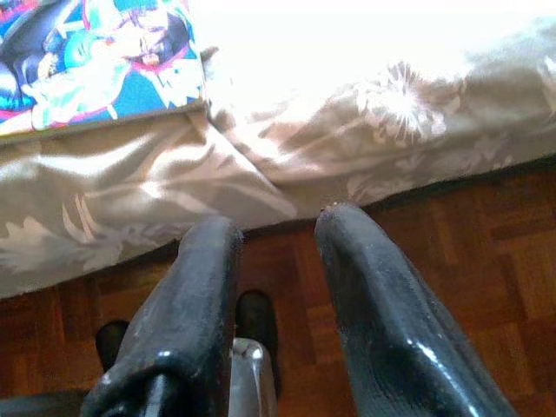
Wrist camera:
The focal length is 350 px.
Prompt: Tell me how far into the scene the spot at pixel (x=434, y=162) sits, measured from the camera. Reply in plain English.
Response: 32.8 cm or so.

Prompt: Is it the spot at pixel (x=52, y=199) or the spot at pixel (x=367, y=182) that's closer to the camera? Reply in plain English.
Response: That's the spot at pixel (x=52, y=199).

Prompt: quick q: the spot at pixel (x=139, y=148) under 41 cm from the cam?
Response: yes

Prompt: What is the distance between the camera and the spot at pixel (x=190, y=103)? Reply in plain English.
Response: Maybe 24.7 cm.

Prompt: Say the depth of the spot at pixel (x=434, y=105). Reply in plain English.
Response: I'd say 28.2 cm.

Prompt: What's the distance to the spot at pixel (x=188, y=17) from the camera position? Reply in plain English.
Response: 25.0 cm from the camera.

